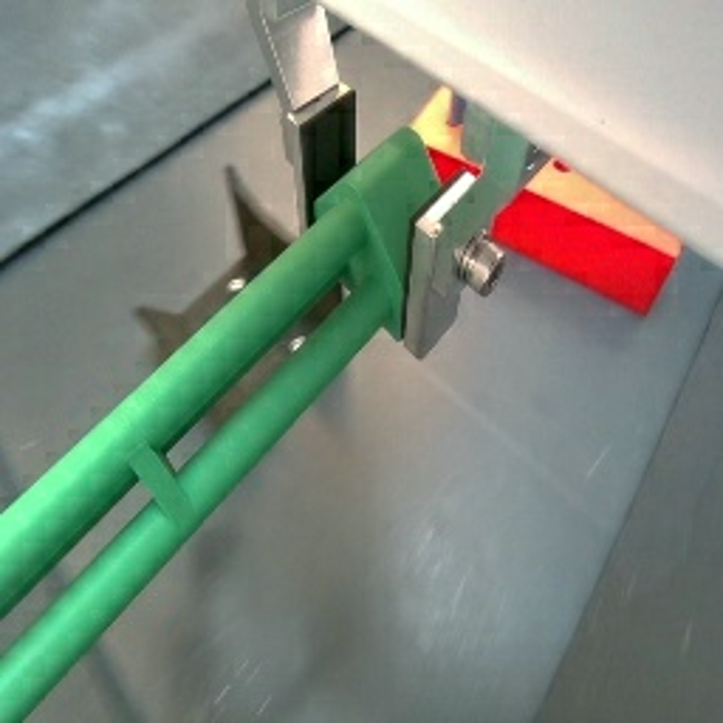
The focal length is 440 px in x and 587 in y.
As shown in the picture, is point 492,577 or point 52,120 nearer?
point 492,577

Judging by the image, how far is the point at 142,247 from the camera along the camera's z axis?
415 millimetres

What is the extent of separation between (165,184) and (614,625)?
473 mm

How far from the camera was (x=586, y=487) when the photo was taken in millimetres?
291

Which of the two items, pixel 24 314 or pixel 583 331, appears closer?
pixel 583 331

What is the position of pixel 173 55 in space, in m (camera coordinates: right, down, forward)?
(-0.200, -0.256, 0.486)

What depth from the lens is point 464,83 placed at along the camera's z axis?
0.07 m

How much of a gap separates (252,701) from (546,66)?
261 mm

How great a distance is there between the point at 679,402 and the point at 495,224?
17.6 centimetres

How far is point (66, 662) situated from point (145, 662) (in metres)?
0.18

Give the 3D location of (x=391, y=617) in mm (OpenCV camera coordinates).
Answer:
(22, 113, 258)

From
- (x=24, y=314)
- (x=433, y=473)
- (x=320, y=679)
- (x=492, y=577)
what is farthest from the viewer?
(x=24, y=314)

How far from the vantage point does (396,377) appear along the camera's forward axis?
337 millimetres

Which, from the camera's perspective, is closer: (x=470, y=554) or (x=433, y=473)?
(x=470, y=554)

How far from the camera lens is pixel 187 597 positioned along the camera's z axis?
0.27 metres

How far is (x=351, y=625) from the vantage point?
257 mm

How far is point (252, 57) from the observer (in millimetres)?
531

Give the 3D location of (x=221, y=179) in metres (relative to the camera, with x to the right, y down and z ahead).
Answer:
(-0.138, -0.143, 0.460)

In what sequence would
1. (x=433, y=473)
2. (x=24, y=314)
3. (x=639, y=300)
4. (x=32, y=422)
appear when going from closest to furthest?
(x=433, y=473)
(x=32, y=422)
(x=639, y=300)
(x=24, y=314)

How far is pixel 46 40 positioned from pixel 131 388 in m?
0.30

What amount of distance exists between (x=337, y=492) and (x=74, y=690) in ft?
0.54

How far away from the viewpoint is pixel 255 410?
11.4 cm

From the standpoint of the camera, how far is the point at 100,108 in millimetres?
448
